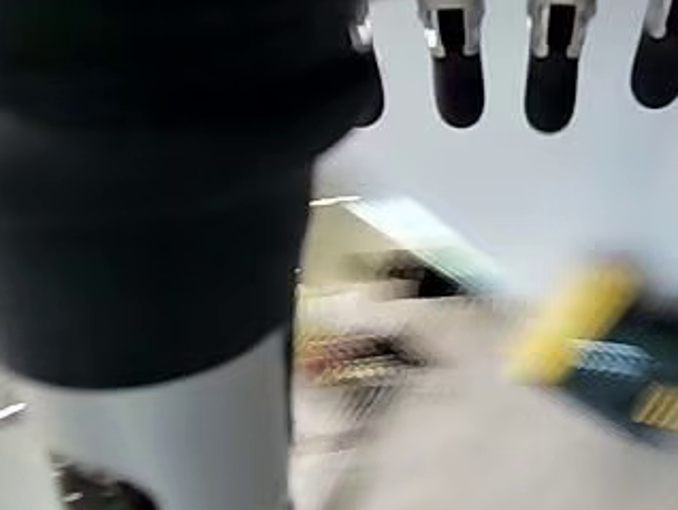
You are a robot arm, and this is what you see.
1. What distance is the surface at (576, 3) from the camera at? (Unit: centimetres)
Approximately 15.5 cm
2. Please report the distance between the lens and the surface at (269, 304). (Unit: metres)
Approximately 0.076 m
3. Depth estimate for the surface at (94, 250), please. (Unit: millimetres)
Approximately 65 mm
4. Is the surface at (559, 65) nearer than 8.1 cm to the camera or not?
No
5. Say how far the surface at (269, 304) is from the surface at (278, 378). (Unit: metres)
Approximately 0.045 m
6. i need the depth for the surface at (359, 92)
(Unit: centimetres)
Approximately 6.4 cm
